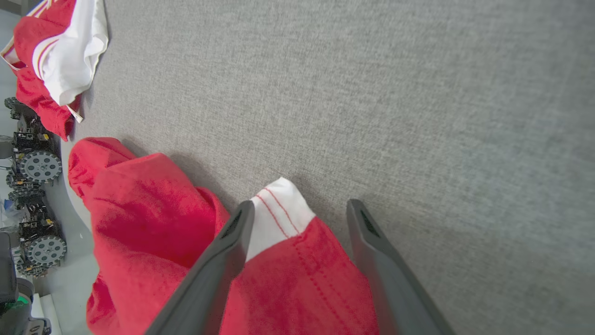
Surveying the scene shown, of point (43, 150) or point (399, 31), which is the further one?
point (43, 150)

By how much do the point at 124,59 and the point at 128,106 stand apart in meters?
0.048

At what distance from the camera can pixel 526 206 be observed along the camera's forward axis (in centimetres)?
7.7

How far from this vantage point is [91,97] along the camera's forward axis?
240 millimetres

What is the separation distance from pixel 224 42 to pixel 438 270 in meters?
0.169

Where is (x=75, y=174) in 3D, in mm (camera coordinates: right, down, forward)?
(-178, 6, 179)

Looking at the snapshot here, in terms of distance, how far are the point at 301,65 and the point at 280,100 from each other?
0.021 m

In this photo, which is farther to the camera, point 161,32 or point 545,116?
point 161,32

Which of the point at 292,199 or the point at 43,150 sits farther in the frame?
the point at 43,150

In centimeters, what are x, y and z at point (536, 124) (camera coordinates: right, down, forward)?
(8.5, -1.5, 7.7)

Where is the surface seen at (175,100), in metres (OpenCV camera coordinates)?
(-0.088, -0.049, 0.167)

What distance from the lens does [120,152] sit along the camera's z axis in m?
0.175

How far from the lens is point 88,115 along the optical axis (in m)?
0.245

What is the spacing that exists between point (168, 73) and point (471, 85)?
18.9 centimetres

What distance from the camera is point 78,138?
0.260 metres

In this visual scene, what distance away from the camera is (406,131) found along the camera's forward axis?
3.77 inches

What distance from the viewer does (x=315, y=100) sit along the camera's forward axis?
0.115 metres

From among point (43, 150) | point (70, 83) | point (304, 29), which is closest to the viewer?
point (304, 29)

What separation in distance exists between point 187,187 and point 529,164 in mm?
152

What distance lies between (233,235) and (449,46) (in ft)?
0.369

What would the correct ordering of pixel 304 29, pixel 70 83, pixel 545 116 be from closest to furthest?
pixel 545 116, pixel 304 29, pixel 70 83

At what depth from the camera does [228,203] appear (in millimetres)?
142

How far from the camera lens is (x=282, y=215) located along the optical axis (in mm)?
103
